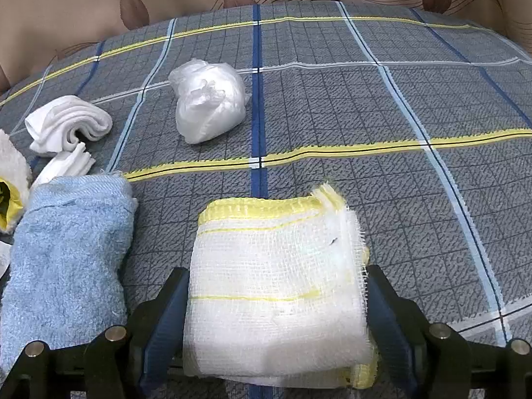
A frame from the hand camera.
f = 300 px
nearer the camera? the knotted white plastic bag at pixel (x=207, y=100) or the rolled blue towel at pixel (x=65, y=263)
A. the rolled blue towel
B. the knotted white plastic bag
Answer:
A.
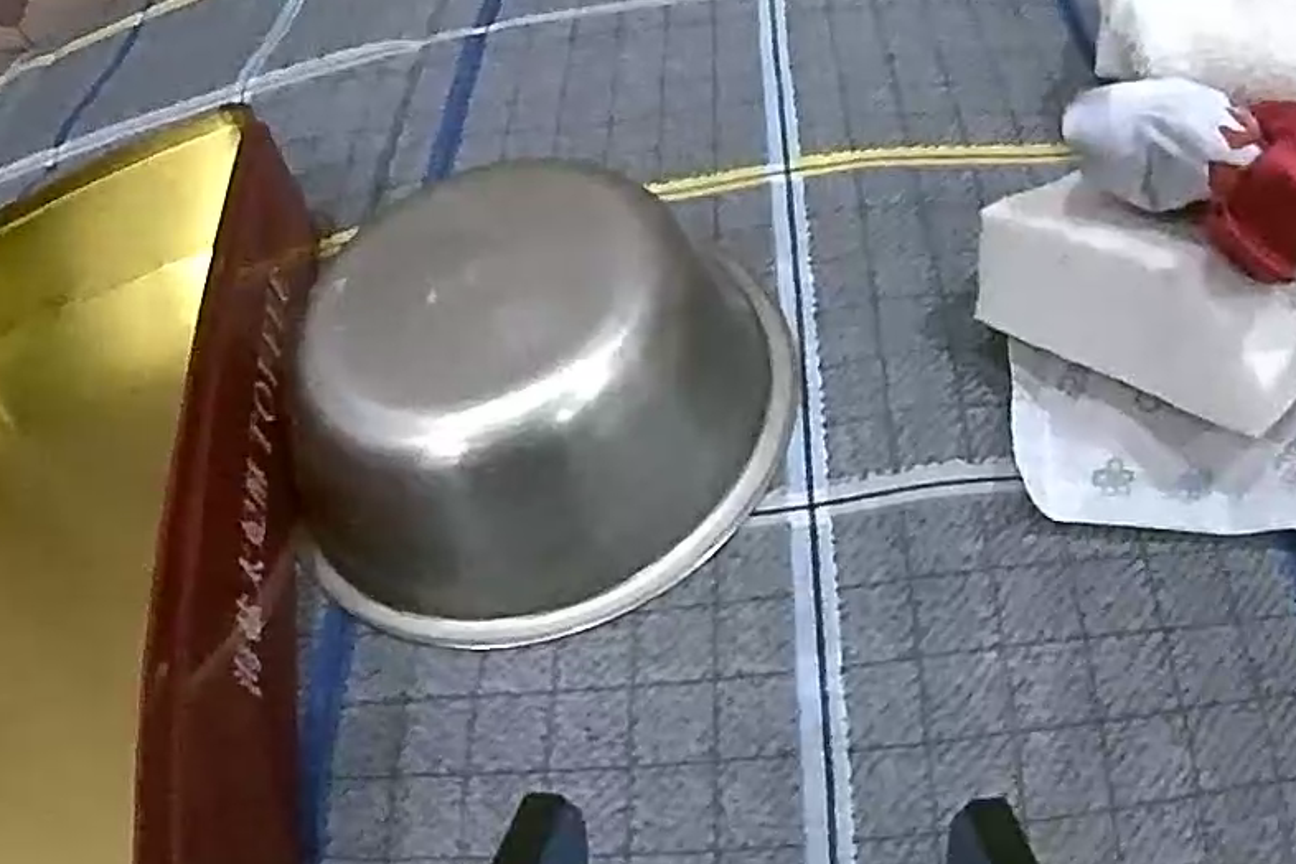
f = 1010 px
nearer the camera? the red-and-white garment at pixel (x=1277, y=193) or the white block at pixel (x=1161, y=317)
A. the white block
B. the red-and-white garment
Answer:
B.
